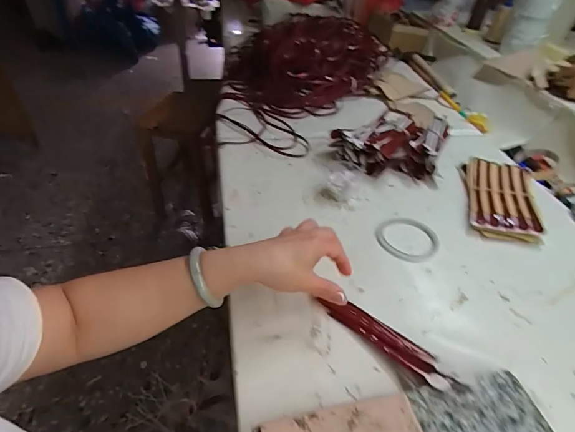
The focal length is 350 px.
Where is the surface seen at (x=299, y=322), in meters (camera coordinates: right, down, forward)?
(0.015, 0.132, 0.438)

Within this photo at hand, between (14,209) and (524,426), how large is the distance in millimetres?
1999

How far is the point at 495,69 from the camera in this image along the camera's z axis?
0.933 meters

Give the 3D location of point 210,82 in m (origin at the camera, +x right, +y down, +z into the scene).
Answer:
(-0.501, -0.871, 2.289)

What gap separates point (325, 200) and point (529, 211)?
33.6cm

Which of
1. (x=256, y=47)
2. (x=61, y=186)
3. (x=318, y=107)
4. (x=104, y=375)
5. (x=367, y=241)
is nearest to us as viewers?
(x=367, y=241)

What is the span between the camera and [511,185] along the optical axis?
0.638 metres

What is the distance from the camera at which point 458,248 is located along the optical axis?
0.544 m

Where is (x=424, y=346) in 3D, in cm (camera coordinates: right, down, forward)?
(16.4, 15.6, 42.2)

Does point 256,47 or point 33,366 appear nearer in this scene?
point 33,366

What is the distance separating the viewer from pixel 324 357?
405mm

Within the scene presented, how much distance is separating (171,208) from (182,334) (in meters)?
0.649

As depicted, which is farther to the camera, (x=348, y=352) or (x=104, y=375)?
(x=104, y=375)

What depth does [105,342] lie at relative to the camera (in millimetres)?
363

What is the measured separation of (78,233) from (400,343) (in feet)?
5.063

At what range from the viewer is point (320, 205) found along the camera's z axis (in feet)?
2.028

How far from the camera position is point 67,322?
353mm

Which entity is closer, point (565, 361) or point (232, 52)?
point (565, 361)

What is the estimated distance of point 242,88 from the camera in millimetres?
957

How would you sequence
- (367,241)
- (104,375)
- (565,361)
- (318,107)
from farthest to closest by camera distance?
1. (104,375)
2. (318,107)
3. (367,241)
4. (565,361)

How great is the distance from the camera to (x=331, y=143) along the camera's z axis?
0.709 m

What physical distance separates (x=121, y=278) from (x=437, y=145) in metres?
0.603

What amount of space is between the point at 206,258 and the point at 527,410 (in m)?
0.357
